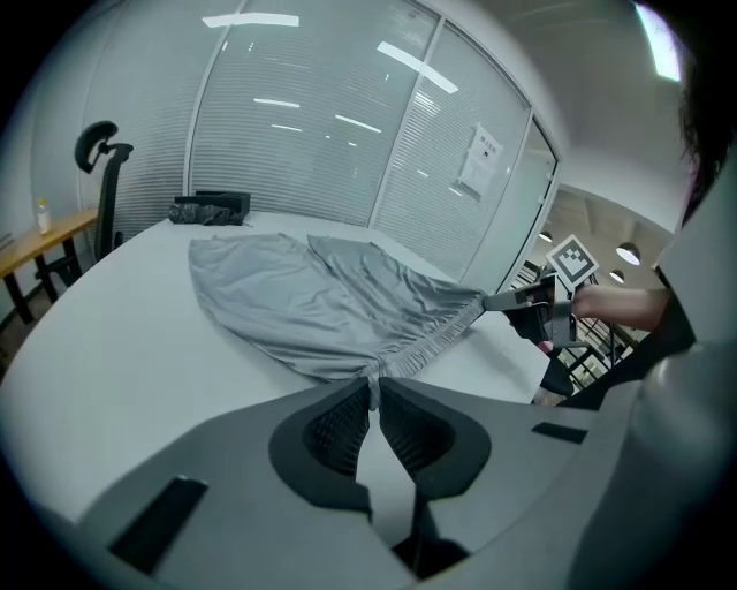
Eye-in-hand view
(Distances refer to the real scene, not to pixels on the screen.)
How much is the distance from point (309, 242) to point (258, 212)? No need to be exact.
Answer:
Roughly 421 mm.
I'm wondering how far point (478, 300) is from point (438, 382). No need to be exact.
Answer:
Roughly 169 mm.
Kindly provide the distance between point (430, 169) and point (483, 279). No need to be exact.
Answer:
Roughly 1369 mm.
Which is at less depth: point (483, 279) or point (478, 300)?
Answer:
Point (478, 300).
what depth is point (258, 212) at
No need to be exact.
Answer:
Roughly 652 mm.
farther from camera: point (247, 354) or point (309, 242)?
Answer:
Point (309, 242).
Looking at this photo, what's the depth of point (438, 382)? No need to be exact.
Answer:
Roughly 196 mm.
